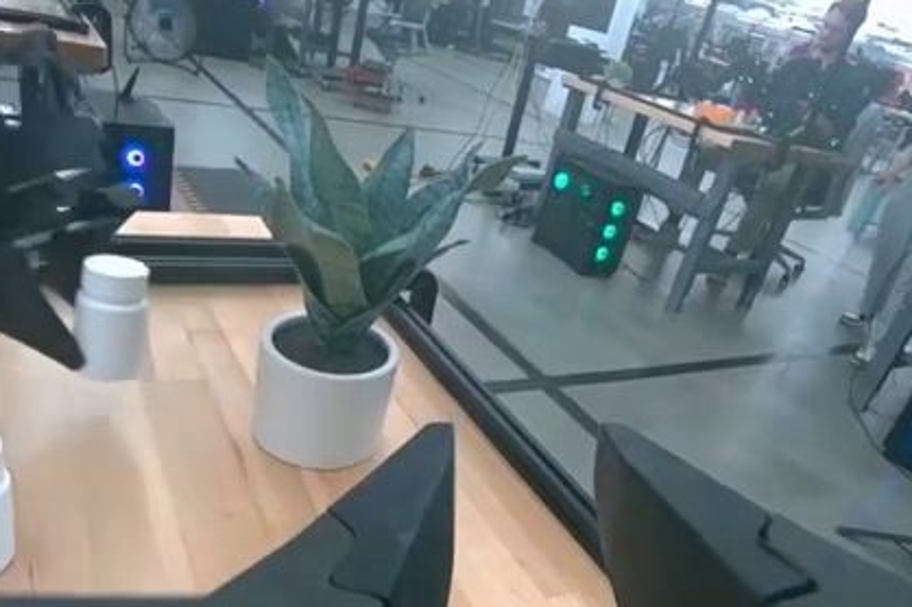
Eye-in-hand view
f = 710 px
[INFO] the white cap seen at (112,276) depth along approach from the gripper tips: 0.313 meters
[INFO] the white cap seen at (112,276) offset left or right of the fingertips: left: 0.217 meters
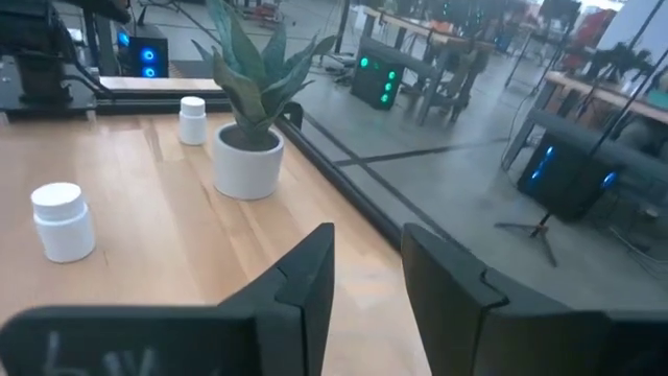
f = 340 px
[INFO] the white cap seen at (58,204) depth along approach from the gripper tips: 0.173 meters
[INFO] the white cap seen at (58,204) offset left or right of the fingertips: left: 0.252 meters
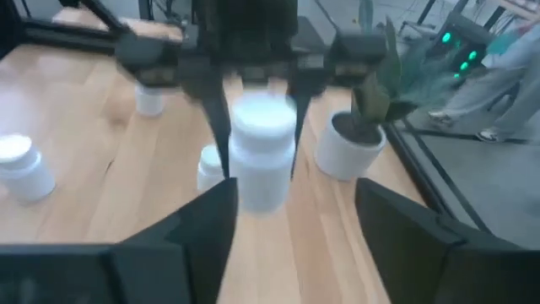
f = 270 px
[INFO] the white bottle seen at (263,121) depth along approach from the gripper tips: 0.040 meters
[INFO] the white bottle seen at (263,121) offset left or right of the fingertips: left: 0.014 meters
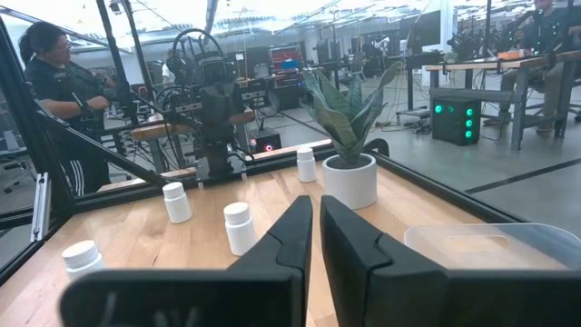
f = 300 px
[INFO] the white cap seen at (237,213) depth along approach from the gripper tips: 0.264 meters
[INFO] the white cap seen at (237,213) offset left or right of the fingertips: left: 0.084 meters
